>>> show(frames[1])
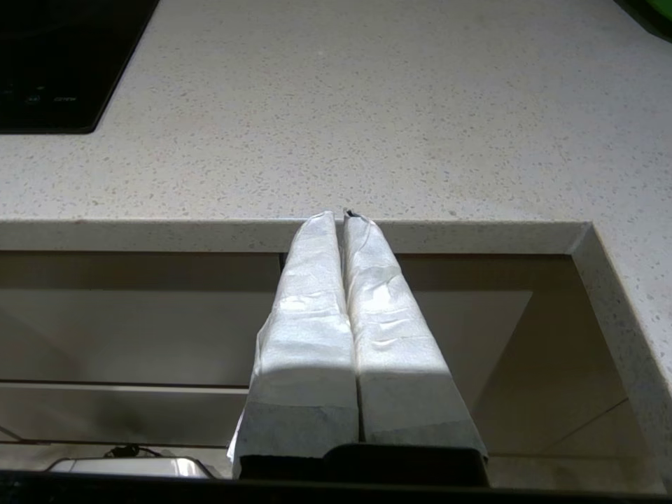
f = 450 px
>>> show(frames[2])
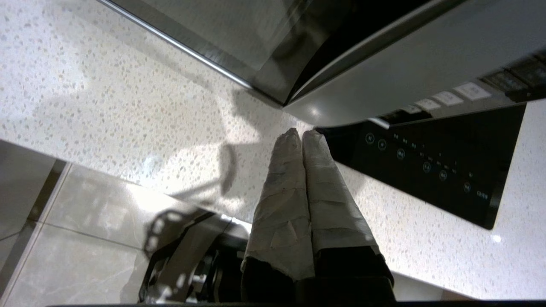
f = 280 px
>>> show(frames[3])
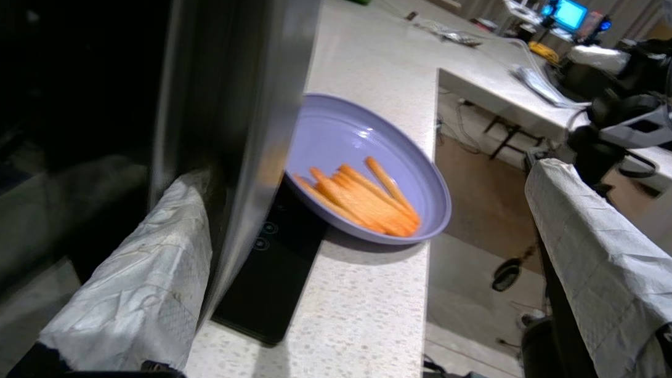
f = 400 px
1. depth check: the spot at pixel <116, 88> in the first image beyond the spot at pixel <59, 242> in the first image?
yes
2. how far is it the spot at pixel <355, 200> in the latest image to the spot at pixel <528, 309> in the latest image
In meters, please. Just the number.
1.489
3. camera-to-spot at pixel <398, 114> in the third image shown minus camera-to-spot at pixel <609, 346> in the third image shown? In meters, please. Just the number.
0.493
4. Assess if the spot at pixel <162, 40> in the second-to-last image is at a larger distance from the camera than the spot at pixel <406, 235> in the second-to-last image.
no
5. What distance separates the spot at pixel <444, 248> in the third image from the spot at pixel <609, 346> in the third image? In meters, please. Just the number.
1.640
